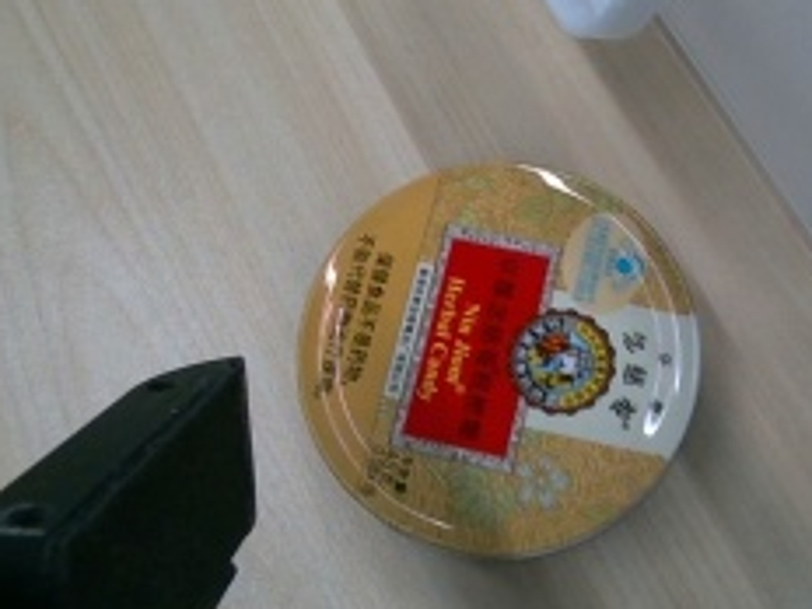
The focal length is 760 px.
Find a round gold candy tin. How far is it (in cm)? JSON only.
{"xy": [498, 365], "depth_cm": 13.0}
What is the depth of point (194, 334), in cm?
15.7
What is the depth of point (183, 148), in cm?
16.8
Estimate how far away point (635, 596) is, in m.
0.142
